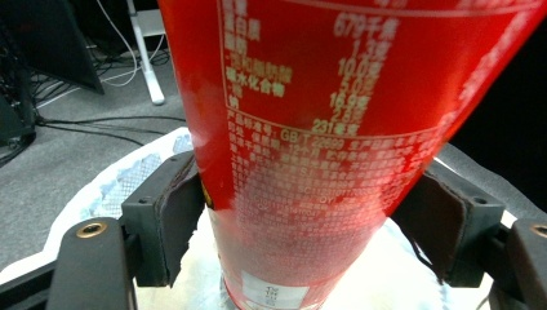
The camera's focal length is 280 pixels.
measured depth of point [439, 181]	3 inches
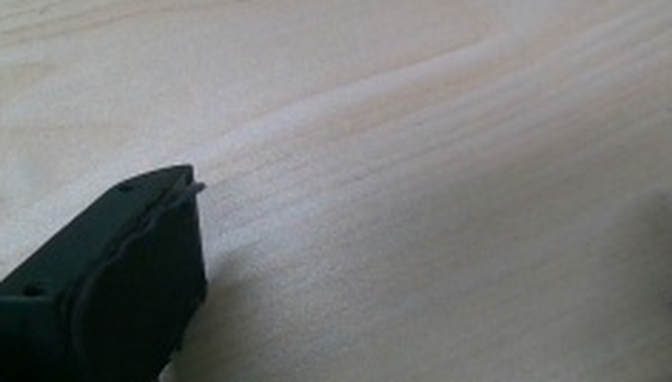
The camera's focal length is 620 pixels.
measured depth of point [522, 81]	5 inches
